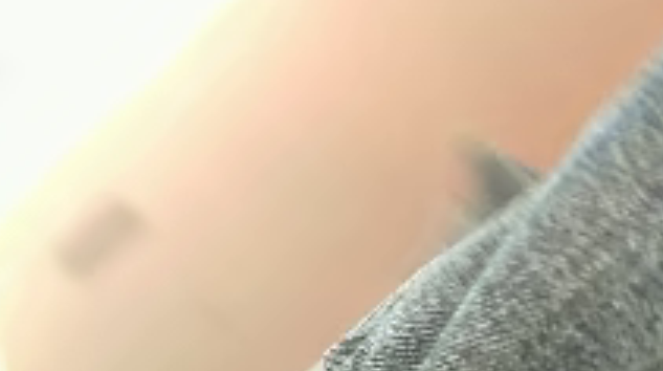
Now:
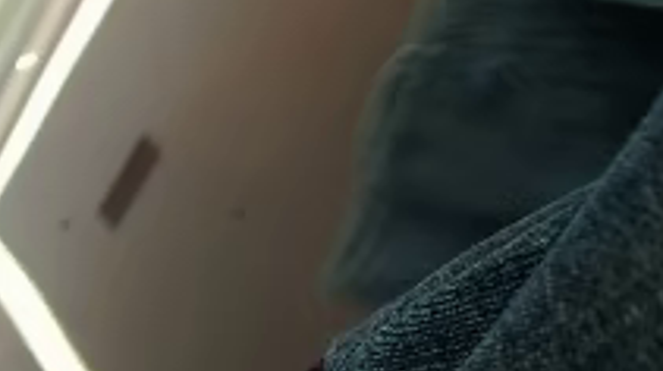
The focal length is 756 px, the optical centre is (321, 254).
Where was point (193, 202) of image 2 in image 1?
[236, 281]
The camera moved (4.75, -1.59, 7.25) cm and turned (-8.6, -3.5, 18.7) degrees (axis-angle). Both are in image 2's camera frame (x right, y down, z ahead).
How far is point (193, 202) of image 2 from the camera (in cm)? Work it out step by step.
In image 1: (236, 281)
Lens distortion: small
With the camera's turn undone = (236, 281) rotated by (8.6, 3.5, -18.7) degrees = (276, 188)
Disparity in x = 276 − 193 = 83 px
Pixels from centre = 276 − 321 = -45 px
Depth = (focal length × move right − pixels from centre × move ahead) / disparity = (756 × 4.75 − (-45) × 7.25) / 83 = (3591 − (-326.25)) / 83 = 3917.25 / 83 = 47.2 cm
